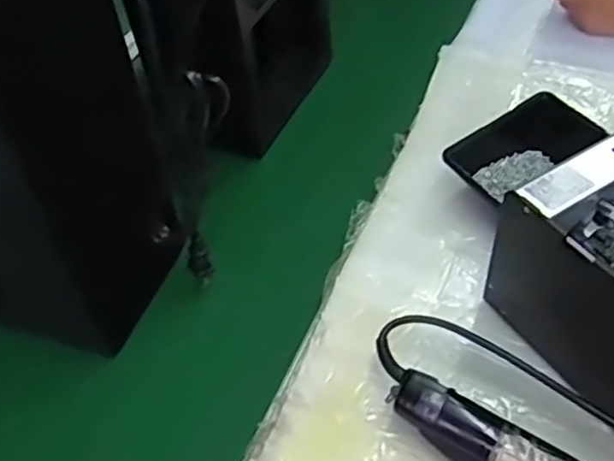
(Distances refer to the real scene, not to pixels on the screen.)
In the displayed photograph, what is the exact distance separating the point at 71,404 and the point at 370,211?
1.350 ft

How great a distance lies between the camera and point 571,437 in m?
0.52

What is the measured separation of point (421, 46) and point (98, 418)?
2.775 ft

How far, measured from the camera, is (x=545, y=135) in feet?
2.26

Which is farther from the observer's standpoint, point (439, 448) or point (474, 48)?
point (474, 48)

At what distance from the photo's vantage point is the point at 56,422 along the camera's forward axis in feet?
2.57

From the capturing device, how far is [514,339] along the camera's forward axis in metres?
0.58

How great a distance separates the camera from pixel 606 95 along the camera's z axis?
0.78 m

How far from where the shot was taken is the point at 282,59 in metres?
0.78

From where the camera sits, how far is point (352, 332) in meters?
0.59

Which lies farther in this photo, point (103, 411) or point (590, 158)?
point (103, 411)

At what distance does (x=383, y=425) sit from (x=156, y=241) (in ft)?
0.80

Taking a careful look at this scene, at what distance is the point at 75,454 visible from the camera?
30.83 inches

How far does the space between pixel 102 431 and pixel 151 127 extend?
15.82 inches

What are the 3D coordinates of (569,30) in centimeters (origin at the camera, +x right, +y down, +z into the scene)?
(33.2, -25.4, 84.4)

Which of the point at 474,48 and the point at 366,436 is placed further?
the point at 474,48

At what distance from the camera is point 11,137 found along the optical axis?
44.3cm

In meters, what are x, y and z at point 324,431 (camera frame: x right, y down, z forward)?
(0.014, 0.157, 0.539)

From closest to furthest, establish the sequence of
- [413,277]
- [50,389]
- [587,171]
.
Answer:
[587,171], [413,277], [50,389]

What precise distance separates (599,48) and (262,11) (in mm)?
432

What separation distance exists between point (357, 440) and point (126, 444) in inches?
14.79

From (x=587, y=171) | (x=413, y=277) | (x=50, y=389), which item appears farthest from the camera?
(x=50, y=389)

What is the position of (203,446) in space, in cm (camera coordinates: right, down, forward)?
(-12.3, 25.7, 82.9)
